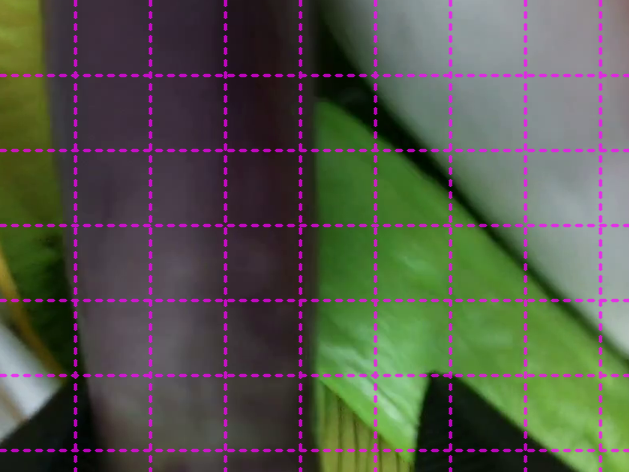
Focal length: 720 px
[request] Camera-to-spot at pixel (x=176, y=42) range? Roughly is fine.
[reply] ~9 cm.
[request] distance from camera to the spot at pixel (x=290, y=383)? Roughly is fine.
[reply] ~9 cm.
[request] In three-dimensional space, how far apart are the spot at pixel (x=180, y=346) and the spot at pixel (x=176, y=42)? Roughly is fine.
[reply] ~4 cm.
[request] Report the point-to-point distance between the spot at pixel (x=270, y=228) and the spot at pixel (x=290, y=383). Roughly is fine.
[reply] ~2 cm.
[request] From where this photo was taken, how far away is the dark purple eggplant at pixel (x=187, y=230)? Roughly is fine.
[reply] ~9 cm.
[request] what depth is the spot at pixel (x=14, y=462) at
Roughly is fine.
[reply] ~8 cm.
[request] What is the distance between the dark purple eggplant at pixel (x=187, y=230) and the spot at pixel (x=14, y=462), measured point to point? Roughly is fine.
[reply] ~3 cm.
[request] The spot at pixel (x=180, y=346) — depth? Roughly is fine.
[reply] ~9 cm.
